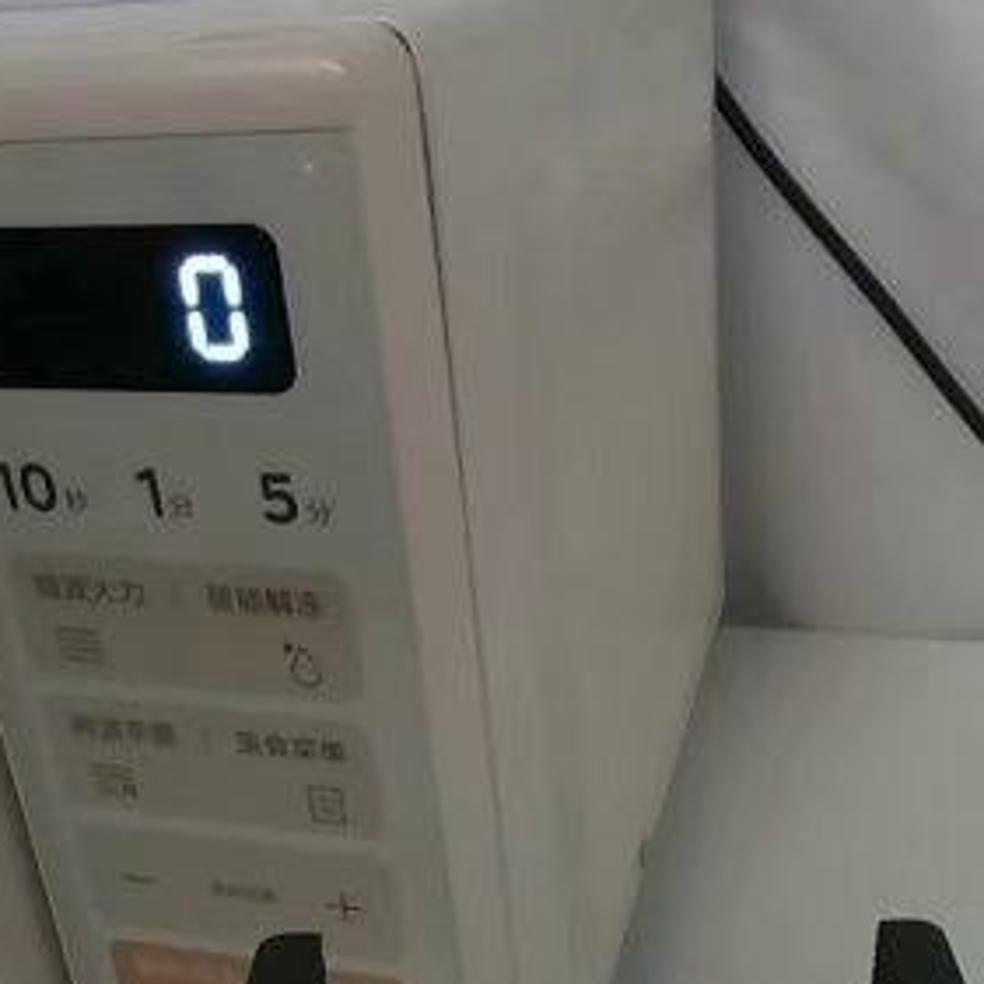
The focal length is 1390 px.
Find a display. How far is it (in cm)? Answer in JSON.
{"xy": [89, 309], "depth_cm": 19.0}
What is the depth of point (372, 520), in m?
0.194
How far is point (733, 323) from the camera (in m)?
0.475
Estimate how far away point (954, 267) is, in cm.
44.2
